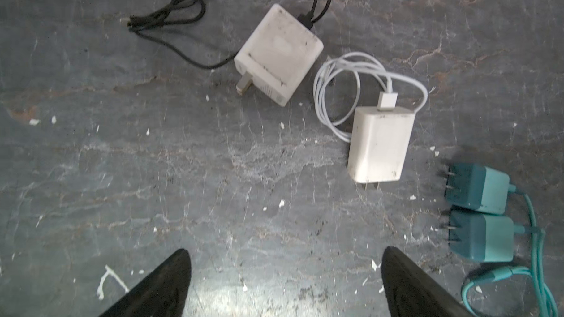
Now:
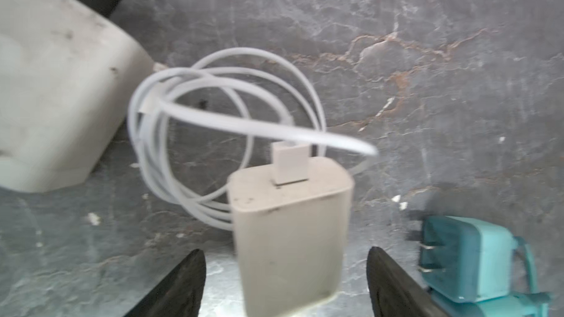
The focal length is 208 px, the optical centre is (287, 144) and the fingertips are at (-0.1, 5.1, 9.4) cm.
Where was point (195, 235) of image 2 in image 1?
[322, 143]
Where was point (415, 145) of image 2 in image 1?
[448, 118]
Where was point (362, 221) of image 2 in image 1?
[409, 156]
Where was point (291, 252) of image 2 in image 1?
[382, 139]
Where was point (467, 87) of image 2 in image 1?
[488, 86]
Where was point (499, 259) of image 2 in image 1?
[499, 189]
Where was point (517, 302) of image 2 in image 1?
[511, 220]
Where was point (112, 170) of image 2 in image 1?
[291, 105]
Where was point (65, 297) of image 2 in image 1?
[268, 157]
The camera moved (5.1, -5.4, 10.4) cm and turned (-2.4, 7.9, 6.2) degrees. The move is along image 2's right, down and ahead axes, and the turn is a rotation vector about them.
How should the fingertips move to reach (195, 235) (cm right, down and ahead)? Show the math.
Same point in image 1: (322, 143)
Lens distortion: small
Without the rotation = (322, 143) rotated by (2.4, -7.9, -6.2) degrees = (292, 132)
Disparity in y = 132 - 235 = -103 px
Pixels from centre = 132 - 144 = -12 px
Depth = (focal length × move down - pixels from centre × move ahead) / disparity = (208 × (-5.4) - (-12) × 10.4) / (-103) = (-1123.2 - (-124.8)) / (-103) = -998.4 / (-103) = 9.7 cm
Right of the camera ≈ -4.3 cm
Down from the camera ≈ 4.0 cm
From the fingertips = (right, down, depth) - fingertips = (-4.3, 4.0, 9.7) - (-0.1, 5.1, 9.4) = (-4.2, -1.1, 0.3) cm
Is that point where the fingertips would close? maybe
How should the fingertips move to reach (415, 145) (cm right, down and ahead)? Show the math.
Same point in image 1: (448, 118)
Lens distortion: small
Without the rotation = (448, 118) rotated by (2.4, -7.9, -6.2) degrees = (404, 97)
Disparity in y = 97 - 145 = -48 px
Pixels from centre = 97 - 144 = -47 px
Depth = (focal length × move down - pixels from centre × move ahead) / disparity = (208 × (-5.4) - (-47) × 10.4) / (-48) = (-1123.2 - (-488.8)) / (-48) = -634.4 / (-48) = 13.2 cm
Right of the camera = (x - centre x) × depth / focal length = (415 - 287) × 13.2 / 208 = 8.1 cm
Down from the camera = (y - centre y) × depth / focal length = (145 - 144) × 13.2 / 208 = 0.1 cm
From the fingertips = (right, down, depth) - fingertips = (8.1, 0.1, 13.2) - (-0.1, 5.1, 9.4) = (8.2, -5.0, 3.8) cm
Is that point where the fingertips would close? no
